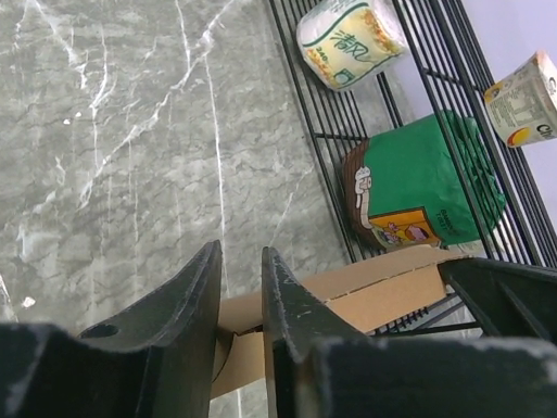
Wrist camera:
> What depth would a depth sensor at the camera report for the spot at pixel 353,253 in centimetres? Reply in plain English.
43.2 cm.
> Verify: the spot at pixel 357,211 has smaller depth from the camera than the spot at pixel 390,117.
Yep.
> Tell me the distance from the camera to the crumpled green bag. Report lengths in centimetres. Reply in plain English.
Around 36.8 cm.
